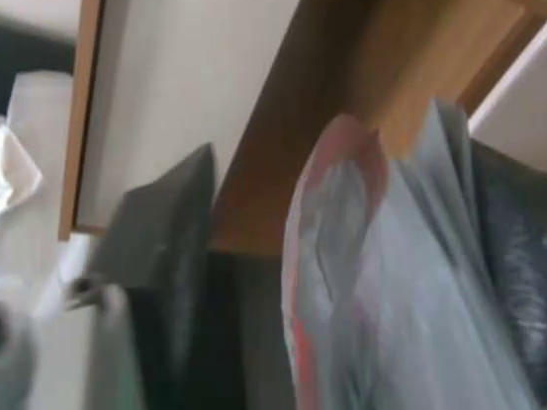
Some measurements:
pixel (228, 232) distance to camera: 0.678 meters
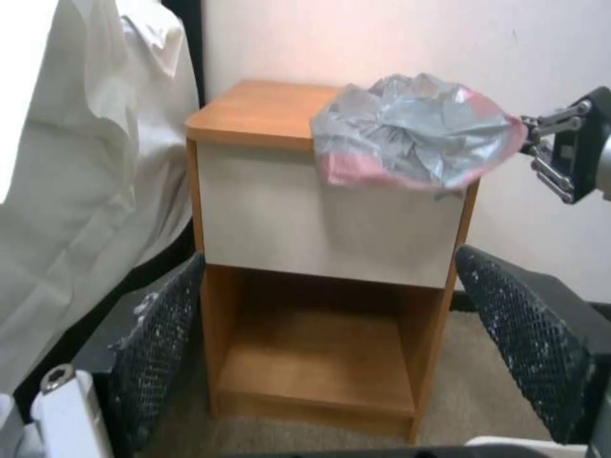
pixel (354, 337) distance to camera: 0.691 meters
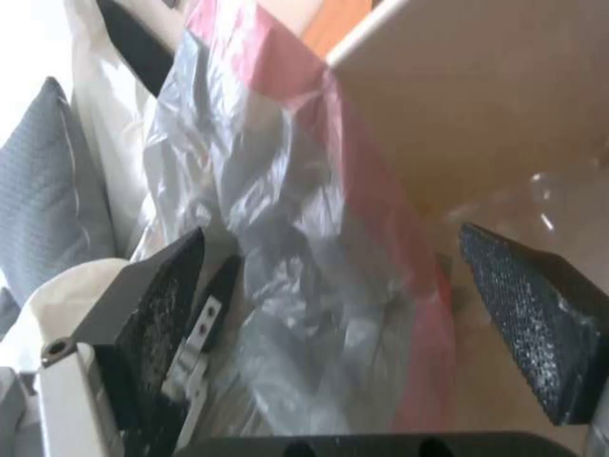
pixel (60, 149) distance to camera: 0.607 meters
